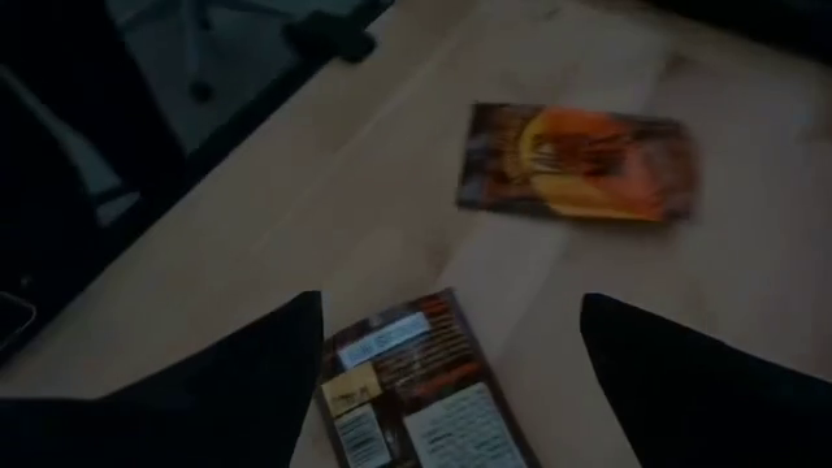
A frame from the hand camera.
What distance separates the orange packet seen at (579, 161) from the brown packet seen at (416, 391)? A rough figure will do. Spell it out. fifteen centimetres
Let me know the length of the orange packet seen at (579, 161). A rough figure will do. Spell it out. thirteen centimetres
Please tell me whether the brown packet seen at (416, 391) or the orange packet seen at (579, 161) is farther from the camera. the orange packet
